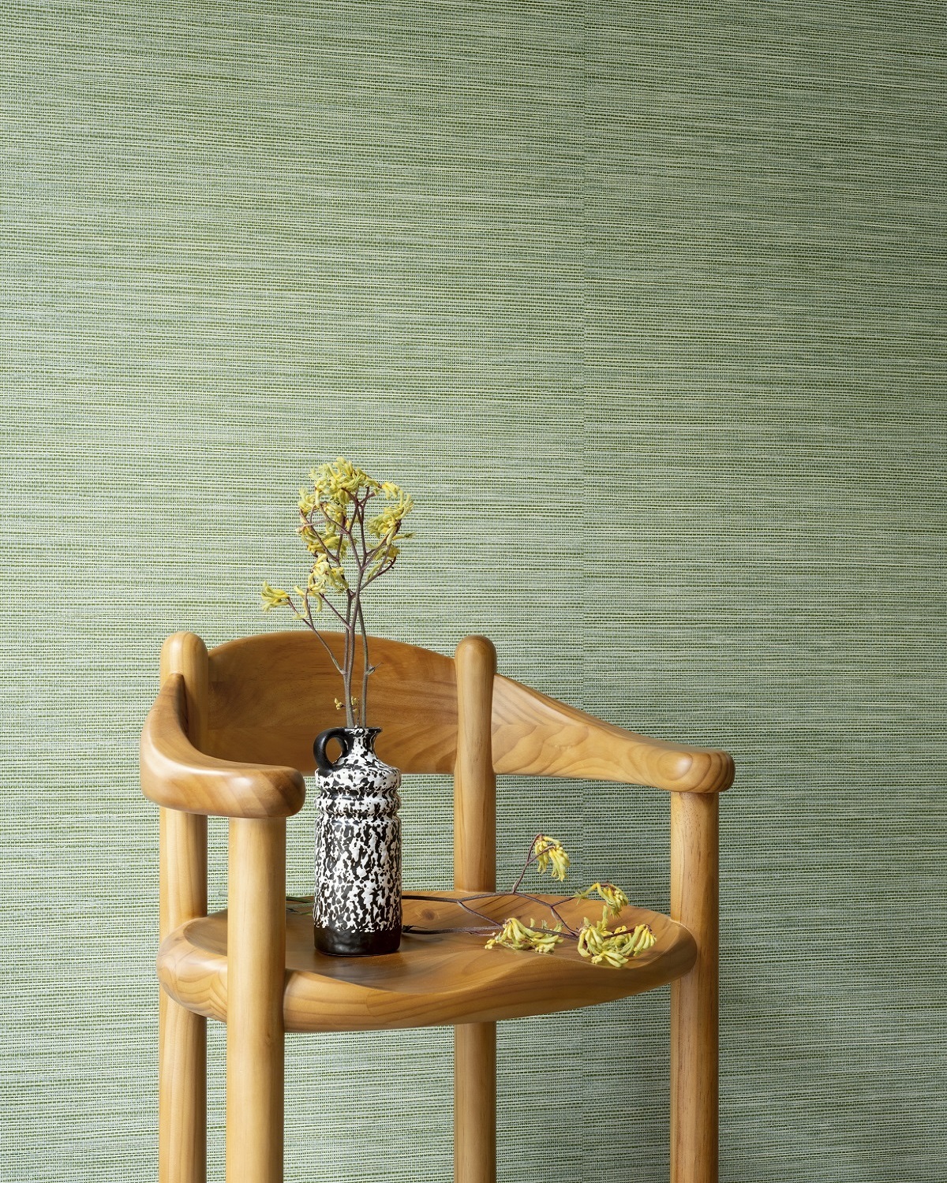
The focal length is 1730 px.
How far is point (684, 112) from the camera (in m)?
2.241
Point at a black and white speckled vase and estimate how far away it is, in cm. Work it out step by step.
Position in the image: (357, 848)
Endpoints: (355, 728), (360, 955)
Size in the image = sqrt((360 - 355)**2 + (955 - 728)**2) = 227 px
Real size ~ 20.9 cm
Depth = focal length * real size / size in the image = 1730 * 20.9 / 227 = 159.3 cm
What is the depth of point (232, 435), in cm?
208.9
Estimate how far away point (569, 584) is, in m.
2.183
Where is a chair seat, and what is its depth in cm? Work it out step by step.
Position in the image: (428, 968)
Endpoints: (162, 977), (693, 958)
Size in the image = sqrt((693 - 162)**2 + (977 - 958)**2) = 531 px
Real size ~ 46.1 cm
Depth = focal length * real size / size in the image = 1730 * 46.1 / 531 = 150.2 cm
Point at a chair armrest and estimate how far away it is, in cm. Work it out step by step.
Position in the image: (593, 745)
Endpoints: (494, 722), (731, 781)
Size in the image = sqrt((731 - 494)**2 + (781 - 722)**2) = 244 px
Real size ~ 25.7 cm
Depth = focal length * real size / size in the image = 1730 * 25.7 / 244 = 182.2 cm
